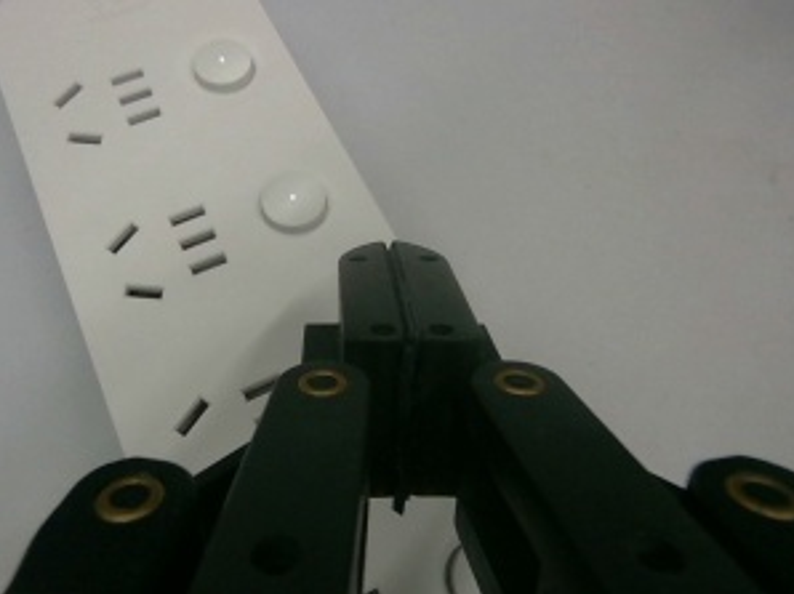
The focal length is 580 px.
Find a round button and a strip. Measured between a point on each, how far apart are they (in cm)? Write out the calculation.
Round button: at (297, 203), depth: about 12.7 cm
Strip: at (113, 174), depth: about 13.0 cm
Difference across the image: about 4.2 cm
Depth difference = 13.0 - 12.7 = 0.3 cm
Distance = sqrt(difference across the image^2 + depth difference^2) = sqrt(4.2^2 + 0.3^2) = 4.2 cm
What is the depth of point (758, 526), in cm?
5.7
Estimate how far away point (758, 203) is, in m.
0.169
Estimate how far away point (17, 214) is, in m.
0.160
